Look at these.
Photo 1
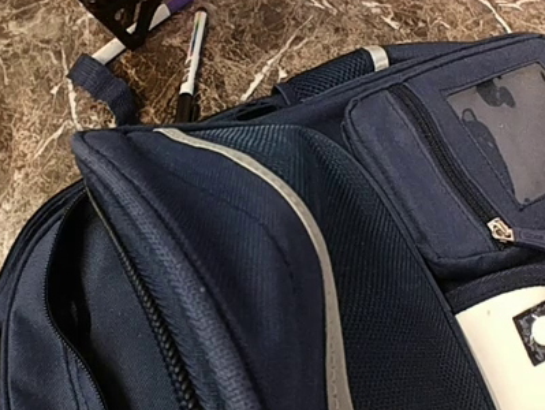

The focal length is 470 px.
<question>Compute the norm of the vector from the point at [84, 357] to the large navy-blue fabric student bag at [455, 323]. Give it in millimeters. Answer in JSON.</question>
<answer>{"value_mm": 154}</answer>
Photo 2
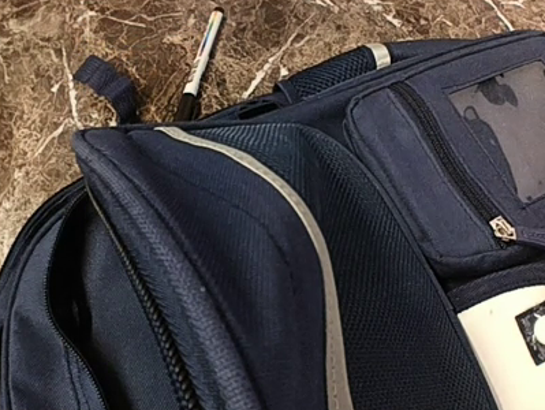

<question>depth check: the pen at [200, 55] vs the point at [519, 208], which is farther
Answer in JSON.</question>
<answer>{"value": "pen at [200, 55]"}</answer>
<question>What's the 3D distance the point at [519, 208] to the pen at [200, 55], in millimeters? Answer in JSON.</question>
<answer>{"value_mm": 268}</answer>
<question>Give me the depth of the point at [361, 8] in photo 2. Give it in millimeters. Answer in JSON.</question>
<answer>{"value_mm": 406}</answer>
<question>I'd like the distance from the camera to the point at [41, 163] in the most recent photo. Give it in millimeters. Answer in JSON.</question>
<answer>{"value_mm": 325}</answer>
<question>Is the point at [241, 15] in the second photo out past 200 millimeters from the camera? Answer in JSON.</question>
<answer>{"value": true}</answer>
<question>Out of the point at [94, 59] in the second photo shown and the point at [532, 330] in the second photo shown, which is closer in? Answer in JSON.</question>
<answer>{"value": "point at [532, 330] in the second photo shown"}</answer>
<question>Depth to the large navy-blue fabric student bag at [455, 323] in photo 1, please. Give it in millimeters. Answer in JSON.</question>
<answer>{"value_mm": 179}</answer>
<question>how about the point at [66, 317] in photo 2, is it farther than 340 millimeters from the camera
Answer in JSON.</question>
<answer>{"value": false}</answer>
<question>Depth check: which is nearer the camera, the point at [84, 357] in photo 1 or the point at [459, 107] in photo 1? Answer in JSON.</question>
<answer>{"value": "point at [84, 357] in photo 1"}</answer>
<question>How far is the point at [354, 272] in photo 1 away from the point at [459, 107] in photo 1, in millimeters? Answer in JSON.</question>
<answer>{"value_mm": 127}</answer>
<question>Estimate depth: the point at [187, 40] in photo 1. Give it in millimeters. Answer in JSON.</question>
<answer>{"value_mm": 382}</answer>
